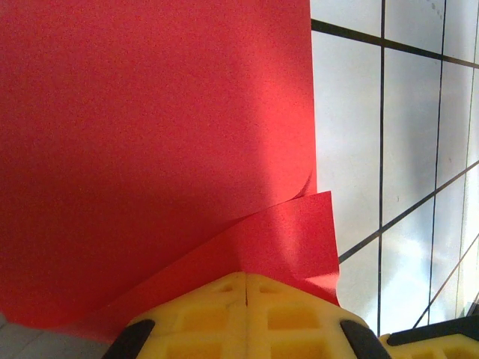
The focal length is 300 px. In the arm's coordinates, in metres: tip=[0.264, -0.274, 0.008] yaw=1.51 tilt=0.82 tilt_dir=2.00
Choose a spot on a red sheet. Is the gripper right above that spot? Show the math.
Red sheet: pixel (159, 120)
Where the gripper would land: (239, 287)
Gap right in the image ≈ -0.027 m
Gap up in the image ≈ 0.050 m
Image right, in the arm's axes = (cos(yaw), sin(yaw)) = (cos(1.51), sin(1.51)) = (0.061, 0.998)
Image up, in the arm's axes = (-sin(yaw), cos(yaw)) = (-0.998, 0.061)
Move = gap right × image right + gap up × image up = -0.027 × (0.061, 0.998) + 0.050 × (-0.998, 0.061) = (-0.052, -0.024) m
New position = tip + move = (0.264, -0.274) + (-0.052, -0.024) = (0.212, -0.298) m
Distance to move = √((-0.052)² + (-0.024)²) = 0.057 m
Lined up (within 0.02 m)? 0.057 ≥ 0.02, so no
